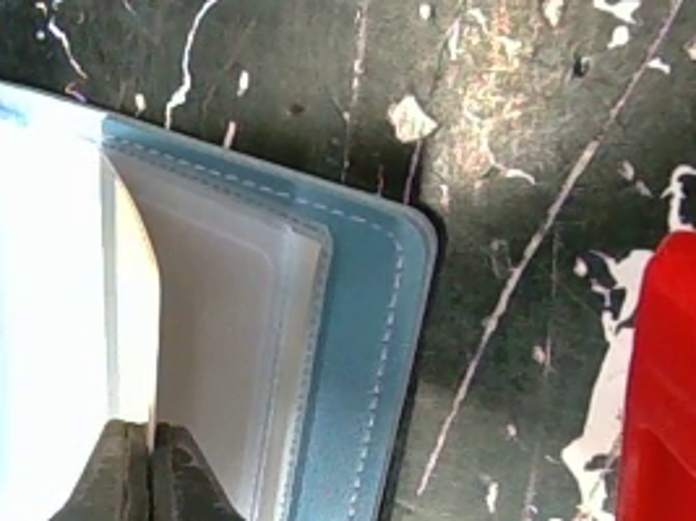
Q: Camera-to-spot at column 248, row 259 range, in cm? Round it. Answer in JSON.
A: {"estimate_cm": 16}
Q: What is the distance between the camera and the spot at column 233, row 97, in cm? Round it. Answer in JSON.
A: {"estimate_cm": 15}
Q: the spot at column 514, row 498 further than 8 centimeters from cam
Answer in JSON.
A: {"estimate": true}
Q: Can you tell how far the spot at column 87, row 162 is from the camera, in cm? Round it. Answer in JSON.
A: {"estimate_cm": 17}
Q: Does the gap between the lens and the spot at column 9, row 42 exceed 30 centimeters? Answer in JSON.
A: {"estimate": false}
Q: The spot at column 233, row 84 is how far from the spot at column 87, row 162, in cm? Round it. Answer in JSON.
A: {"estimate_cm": 3}
